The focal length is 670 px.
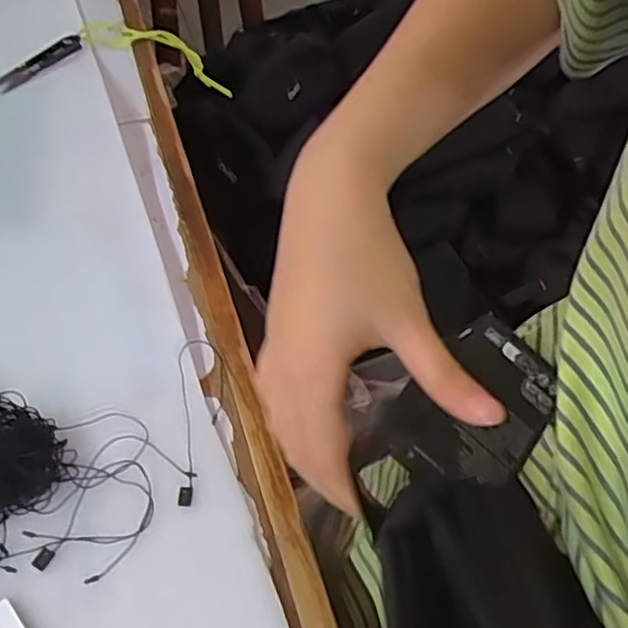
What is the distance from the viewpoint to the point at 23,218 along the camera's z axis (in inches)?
17.84

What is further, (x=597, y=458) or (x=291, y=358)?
(x=291, y=358)

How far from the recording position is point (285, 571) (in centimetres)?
33.3

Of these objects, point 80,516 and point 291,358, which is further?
point 80,516

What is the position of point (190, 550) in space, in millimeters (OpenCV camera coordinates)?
(-62, 119, 331)

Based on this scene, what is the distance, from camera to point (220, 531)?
337 mm

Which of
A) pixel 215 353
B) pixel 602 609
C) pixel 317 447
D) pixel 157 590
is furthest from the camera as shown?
pixel 215 353

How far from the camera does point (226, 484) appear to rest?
353 mm

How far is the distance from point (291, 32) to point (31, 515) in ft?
2.630

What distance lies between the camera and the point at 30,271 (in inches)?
16.93

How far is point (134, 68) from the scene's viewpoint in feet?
1.923

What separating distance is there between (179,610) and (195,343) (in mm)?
156

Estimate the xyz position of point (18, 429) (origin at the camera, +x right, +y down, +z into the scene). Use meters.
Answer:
(-0.157, 0.061, 0.346)

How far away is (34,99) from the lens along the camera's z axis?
1.763 feet

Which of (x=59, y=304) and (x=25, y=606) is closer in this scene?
(x=25, y=606)

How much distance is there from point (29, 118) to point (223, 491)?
350 mm

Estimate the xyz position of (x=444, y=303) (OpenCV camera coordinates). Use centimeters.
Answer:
(15.1, -1.2, 78.5)

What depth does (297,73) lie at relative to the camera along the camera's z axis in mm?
766

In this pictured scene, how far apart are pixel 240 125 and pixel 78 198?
31.8cm

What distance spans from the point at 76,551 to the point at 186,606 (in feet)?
0.208

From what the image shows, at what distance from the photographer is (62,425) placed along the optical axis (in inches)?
14.54

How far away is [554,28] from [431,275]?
0.427 metres

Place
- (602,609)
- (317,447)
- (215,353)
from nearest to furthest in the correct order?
1. (602,609)
2. (317,447)
3. (215,353)
